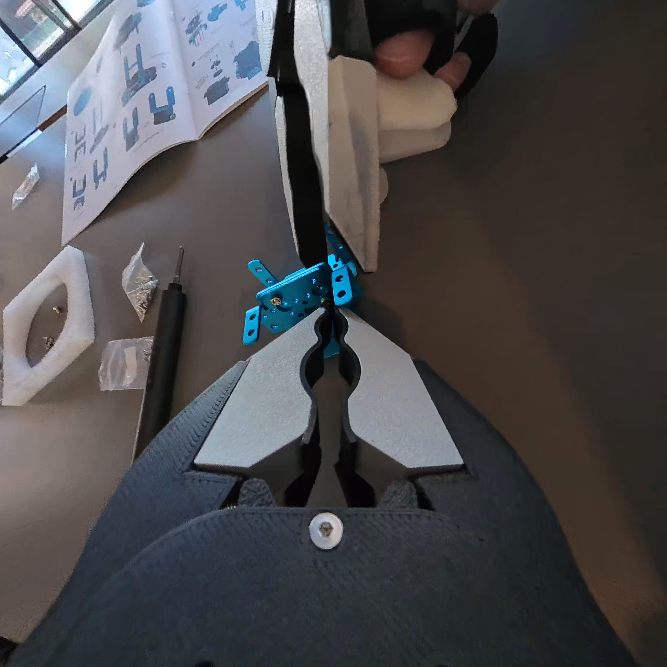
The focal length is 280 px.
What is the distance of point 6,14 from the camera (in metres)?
1.735

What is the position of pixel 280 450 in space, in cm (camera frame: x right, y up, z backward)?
(-1.3, -2.8, -6.8)

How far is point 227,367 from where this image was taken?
18.8 centimetres

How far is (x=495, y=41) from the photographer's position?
0.137 m

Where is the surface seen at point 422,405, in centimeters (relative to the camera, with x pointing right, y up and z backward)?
(2.5, -2.0, -7.9)

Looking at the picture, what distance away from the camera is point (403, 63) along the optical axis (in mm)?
102

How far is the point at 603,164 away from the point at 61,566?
1.346 ft

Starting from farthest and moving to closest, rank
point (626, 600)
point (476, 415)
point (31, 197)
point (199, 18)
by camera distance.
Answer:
point (31, 197) → point (199, 18) → point (626, 600) → point (476, 415)

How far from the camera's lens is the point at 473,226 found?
0.478 ft

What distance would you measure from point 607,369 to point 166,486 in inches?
6.10

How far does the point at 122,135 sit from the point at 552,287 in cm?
40.3

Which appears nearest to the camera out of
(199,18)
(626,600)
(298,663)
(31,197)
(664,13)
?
(298,663)

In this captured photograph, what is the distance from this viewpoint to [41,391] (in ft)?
0.881

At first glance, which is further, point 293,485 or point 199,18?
point 199,18

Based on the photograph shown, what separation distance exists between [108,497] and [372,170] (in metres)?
0.268

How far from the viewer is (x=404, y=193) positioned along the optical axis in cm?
16.5

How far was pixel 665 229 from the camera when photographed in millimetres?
115

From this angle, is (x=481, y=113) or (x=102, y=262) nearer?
(x=481, y=113)

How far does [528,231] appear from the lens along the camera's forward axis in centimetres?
13.5

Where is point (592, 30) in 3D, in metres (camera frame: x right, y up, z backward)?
(0.131, 0.154, -0.143)

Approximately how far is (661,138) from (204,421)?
0.211 m

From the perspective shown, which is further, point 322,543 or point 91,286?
point 91,286

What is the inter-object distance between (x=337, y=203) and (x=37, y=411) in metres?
0.340
